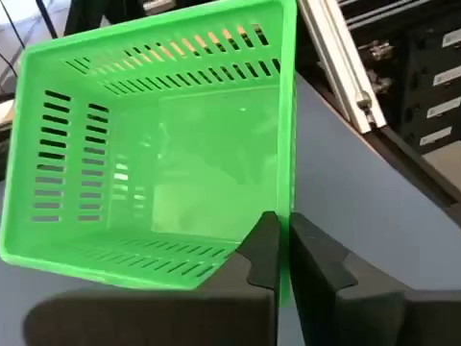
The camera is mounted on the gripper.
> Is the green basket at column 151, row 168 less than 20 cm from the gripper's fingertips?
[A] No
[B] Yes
[B]
